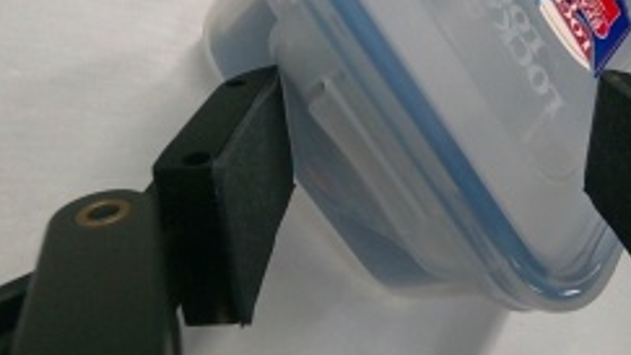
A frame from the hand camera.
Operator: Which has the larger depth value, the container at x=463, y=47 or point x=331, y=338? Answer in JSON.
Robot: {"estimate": "point x=331, y=338"}
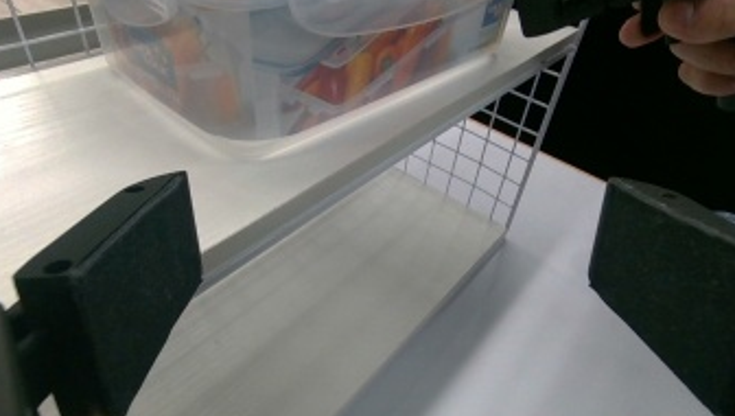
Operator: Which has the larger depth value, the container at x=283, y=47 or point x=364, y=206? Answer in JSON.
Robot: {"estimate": "point x=364, y=206"}
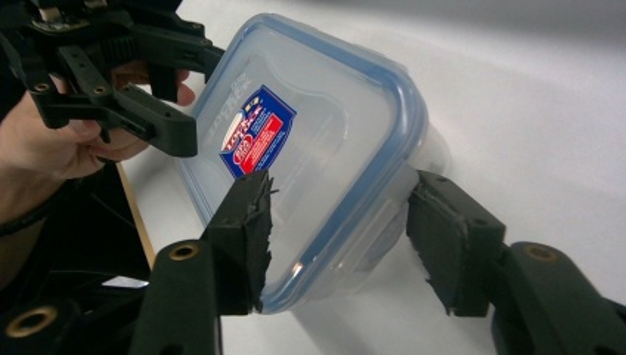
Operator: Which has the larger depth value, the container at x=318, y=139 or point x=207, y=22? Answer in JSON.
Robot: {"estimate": "point x=207, y=22"}
